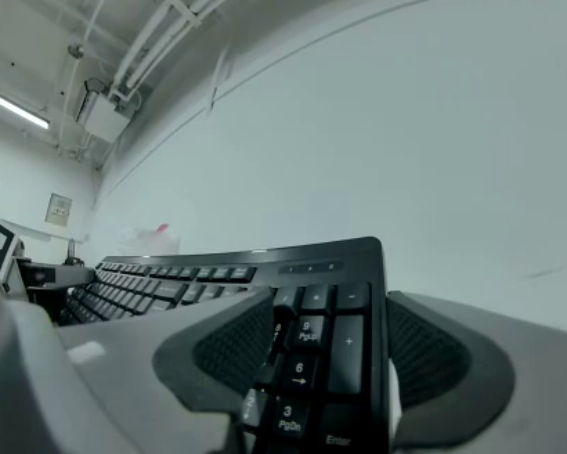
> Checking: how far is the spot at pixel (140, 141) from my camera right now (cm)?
About 226.8 centimeters.
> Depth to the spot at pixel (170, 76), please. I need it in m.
The spot at pixel (170, 76) sits about 2.145 meters away.
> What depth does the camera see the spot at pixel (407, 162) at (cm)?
I'd say 47.7 centimeters.
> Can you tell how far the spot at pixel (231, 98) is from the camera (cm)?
The spot at pixel (231, 98) sits about 110.6 centimeters away.
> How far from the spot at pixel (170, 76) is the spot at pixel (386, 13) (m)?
Roughly 2.624 meters in a straight line.
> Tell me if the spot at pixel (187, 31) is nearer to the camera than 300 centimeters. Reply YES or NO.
YES
